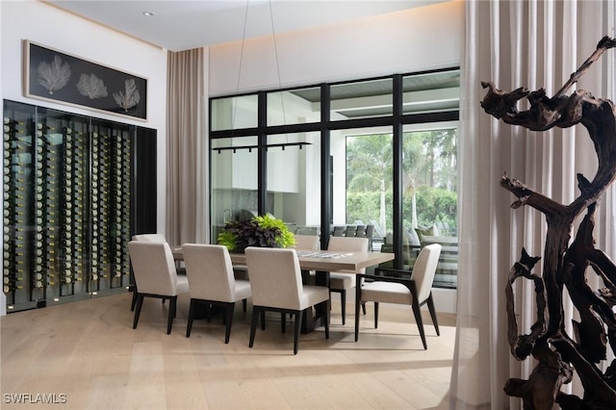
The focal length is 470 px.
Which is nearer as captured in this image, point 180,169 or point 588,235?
point 588,235

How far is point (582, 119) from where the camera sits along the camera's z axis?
1808mm

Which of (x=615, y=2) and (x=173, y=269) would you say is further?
(x=173, y=269)

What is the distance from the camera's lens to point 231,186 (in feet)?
22.7

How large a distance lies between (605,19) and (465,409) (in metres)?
1.97

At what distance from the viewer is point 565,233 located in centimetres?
188

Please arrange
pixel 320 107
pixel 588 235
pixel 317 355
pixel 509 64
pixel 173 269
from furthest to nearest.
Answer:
pixel 320 107
pixel 173 269
pixel 317 355
pixel 509 64
pixel 588 235

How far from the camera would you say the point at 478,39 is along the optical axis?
2.46m

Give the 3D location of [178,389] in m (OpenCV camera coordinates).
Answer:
(-0.80, 1.14, 2.91)

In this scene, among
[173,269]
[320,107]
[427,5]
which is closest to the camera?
[173,269]

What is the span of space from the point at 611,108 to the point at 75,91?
5.60 meters

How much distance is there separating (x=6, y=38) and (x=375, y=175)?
14.2 feet

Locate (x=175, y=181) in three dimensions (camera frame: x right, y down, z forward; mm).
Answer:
(-1971, -351, 6992)

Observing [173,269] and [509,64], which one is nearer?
[509,64]

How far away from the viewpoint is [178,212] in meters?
6.98

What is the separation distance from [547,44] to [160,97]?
5.75 metres

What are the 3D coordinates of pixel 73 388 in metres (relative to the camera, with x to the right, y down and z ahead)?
(-1.46, 1.14, 2.92)

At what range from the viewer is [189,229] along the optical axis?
6824 millimetres

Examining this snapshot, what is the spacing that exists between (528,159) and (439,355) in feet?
6.44

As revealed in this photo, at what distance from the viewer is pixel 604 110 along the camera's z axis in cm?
178

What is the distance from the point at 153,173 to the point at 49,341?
3.23 m

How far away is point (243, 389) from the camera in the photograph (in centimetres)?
292

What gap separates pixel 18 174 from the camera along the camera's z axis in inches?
197
